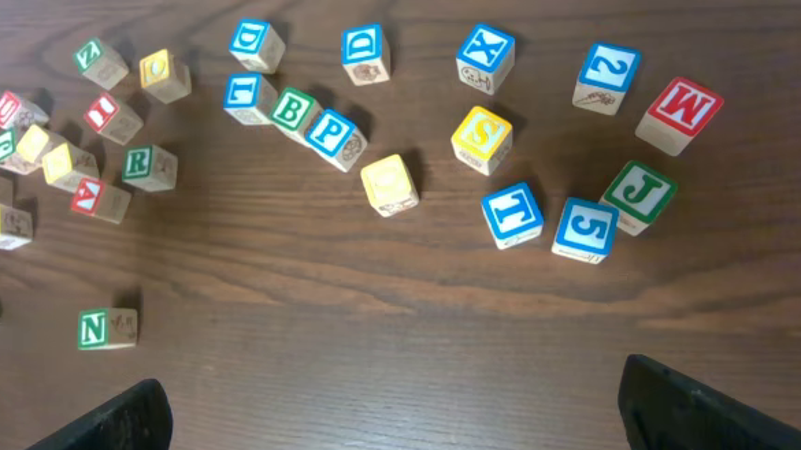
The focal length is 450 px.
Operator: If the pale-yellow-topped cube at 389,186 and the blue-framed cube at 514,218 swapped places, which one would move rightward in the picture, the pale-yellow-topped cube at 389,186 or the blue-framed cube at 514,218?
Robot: the pale-yellow-topped cube
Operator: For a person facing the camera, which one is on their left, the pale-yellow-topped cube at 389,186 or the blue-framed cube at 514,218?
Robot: the blue-framed cube
